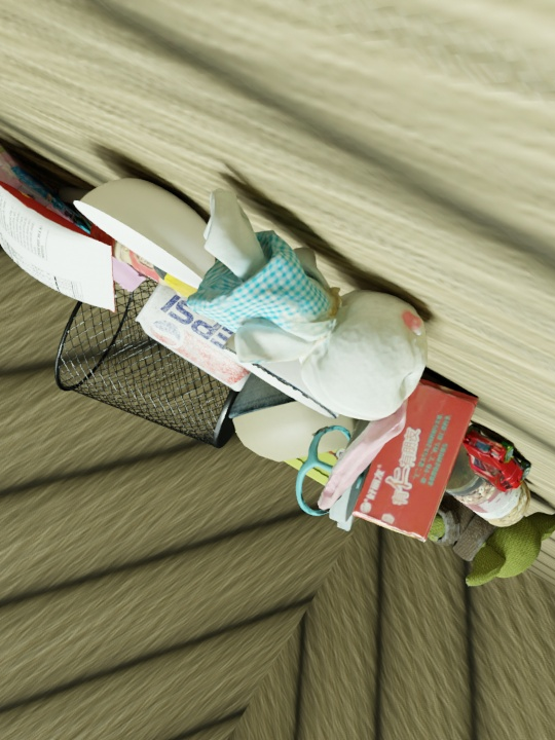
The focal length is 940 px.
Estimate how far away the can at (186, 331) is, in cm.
98.6
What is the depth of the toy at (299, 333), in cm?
54.1
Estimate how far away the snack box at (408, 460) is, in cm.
79.5
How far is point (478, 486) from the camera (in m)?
0.907
